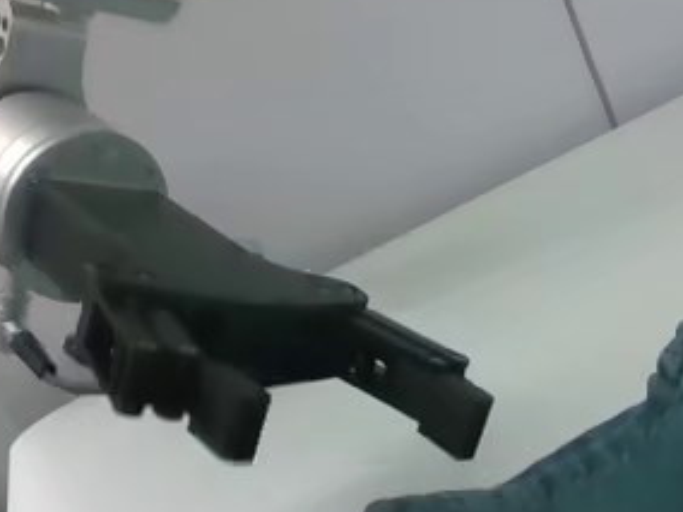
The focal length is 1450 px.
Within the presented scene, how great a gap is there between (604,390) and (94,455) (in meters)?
0.30

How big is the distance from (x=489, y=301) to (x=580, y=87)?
0.21 metres

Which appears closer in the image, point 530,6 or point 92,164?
point 92,164

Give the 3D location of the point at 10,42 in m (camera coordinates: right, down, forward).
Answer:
(-0.112, -0.072, 0.508)

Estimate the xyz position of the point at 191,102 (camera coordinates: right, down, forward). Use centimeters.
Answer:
(-8.3, -8.5, 82.1)

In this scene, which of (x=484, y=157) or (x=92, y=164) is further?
(x=484, y=157)

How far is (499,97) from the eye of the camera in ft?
2.81

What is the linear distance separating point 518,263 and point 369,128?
15.0 centimetres

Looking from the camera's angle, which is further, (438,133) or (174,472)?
(438,133)

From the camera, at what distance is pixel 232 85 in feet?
2.70

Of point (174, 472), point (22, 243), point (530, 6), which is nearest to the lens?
point (22, 243)

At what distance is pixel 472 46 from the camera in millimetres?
844

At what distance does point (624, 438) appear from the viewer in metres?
0.52

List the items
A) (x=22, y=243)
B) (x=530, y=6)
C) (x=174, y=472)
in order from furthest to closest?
(x=530, y=6), (x=174, y=472), (x=22, y=243)

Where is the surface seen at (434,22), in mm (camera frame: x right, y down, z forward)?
(53, -132, 835)

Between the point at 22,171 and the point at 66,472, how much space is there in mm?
310

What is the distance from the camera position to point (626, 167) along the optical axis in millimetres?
795

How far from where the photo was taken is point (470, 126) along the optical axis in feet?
2.82

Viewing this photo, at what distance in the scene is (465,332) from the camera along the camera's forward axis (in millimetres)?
691

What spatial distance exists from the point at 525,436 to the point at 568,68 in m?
0.35

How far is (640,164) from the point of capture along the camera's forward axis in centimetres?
79.0

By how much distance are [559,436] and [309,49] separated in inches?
13.40

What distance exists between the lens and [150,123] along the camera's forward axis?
2.692 feet
